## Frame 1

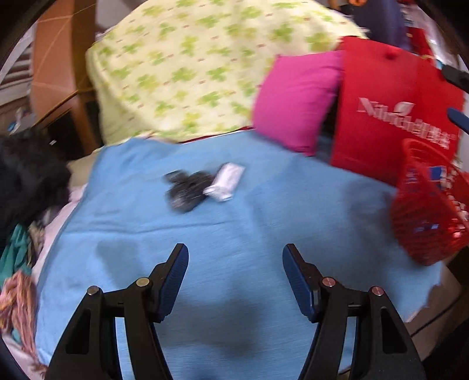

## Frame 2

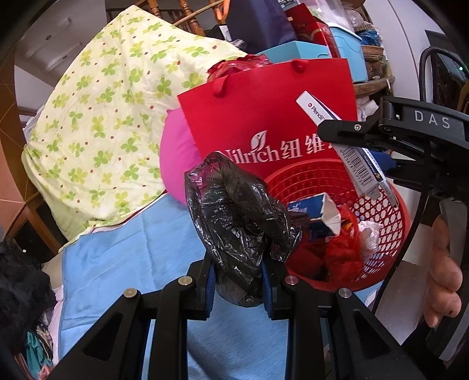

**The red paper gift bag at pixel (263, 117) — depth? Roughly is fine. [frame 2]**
27 cm

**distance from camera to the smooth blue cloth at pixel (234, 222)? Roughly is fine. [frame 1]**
29 cm

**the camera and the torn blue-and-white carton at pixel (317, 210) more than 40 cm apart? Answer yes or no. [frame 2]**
No

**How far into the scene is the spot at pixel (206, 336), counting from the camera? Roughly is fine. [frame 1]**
15 cm

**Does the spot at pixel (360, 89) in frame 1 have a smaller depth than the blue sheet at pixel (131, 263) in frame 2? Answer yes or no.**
Yes

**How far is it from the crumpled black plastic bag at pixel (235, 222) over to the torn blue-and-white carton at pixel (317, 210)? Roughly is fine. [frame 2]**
19 cm

